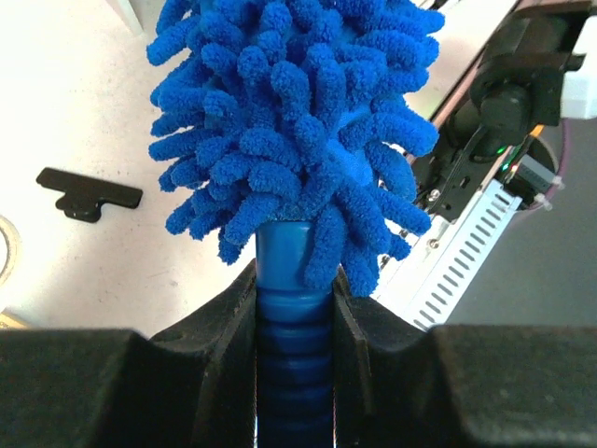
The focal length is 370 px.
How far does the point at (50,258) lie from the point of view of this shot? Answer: I'd say 13.8in.
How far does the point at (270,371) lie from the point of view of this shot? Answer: I'd say 4.2in.
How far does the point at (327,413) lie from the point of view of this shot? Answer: I'd say 4.2in.
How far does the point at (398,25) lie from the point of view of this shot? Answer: I'd say 4.1in.
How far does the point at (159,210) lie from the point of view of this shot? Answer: I'd say 14.5in.
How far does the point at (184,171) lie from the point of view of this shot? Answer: I'd say 4.4in.
